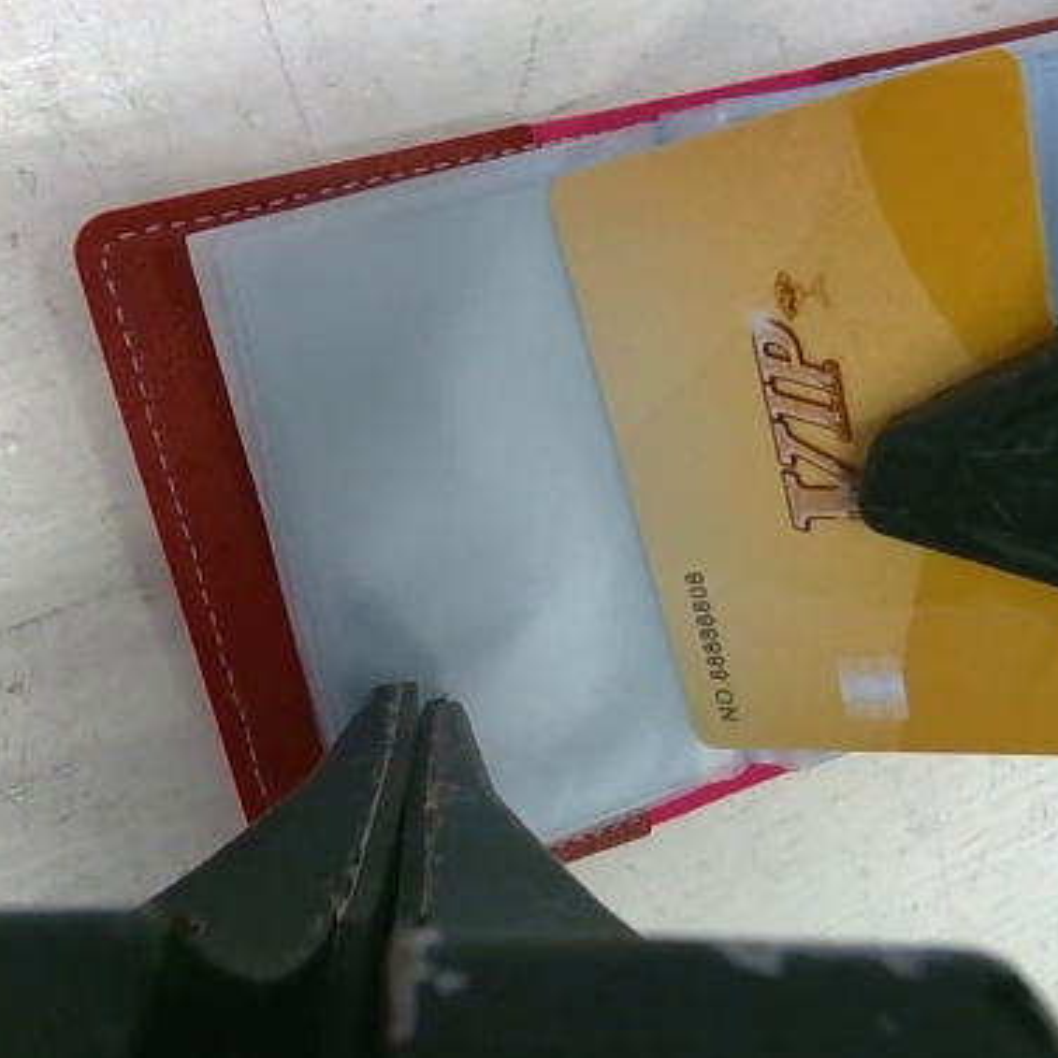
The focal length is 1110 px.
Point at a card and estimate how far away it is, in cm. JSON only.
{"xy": [787, 273], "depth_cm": 13.0}
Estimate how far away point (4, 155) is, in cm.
12.4
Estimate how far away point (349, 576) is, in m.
0.146
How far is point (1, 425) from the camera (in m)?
0.131
